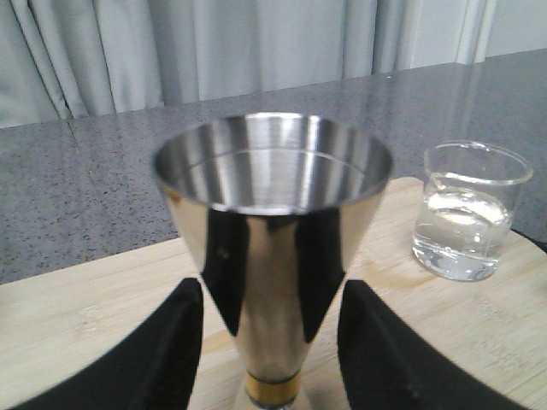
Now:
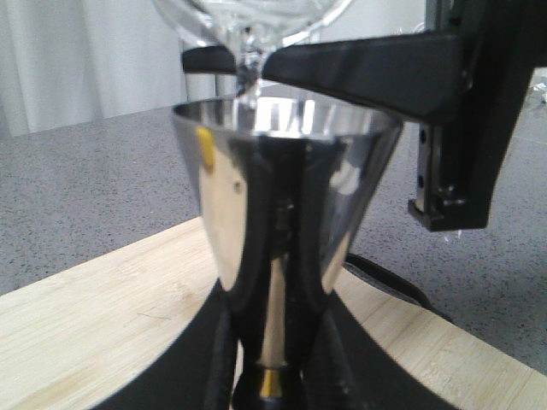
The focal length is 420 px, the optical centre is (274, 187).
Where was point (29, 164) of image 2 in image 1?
hidden
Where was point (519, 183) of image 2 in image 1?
out of view
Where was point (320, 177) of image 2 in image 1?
moved
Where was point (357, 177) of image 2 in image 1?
moved
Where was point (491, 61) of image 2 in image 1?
out of view
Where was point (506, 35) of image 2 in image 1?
out of view
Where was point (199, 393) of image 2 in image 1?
on the gripper
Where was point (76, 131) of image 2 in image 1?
[239, 100]
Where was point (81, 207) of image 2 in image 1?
hidden
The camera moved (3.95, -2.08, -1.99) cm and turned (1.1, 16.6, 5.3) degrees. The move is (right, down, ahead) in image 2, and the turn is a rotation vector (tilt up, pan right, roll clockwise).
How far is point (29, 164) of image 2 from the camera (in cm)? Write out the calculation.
Same point in image 1: hidden, so can't triangulate
Depth ≈ 45.5 cm
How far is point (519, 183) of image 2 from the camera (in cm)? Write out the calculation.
Same point in image 1: out of view, so can't triangulate
Depth ≈ 47.6 cm
